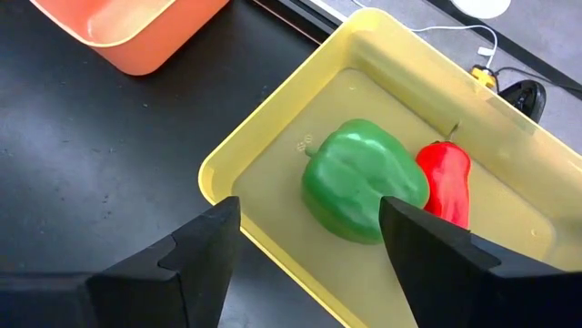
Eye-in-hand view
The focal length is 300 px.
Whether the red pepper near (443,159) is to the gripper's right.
yes
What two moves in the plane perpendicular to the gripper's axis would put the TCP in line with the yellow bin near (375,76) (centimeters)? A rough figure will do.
right by 7 cm, up by 3 cm
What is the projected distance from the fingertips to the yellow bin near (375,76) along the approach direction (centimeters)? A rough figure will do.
around 19 cm
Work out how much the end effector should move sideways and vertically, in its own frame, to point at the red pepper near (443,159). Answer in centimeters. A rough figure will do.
right by 11 cm, down by 2 cm
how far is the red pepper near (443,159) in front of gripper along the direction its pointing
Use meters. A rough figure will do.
around 0.12 m
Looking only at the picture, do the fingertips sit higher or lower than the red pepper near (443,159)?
lower
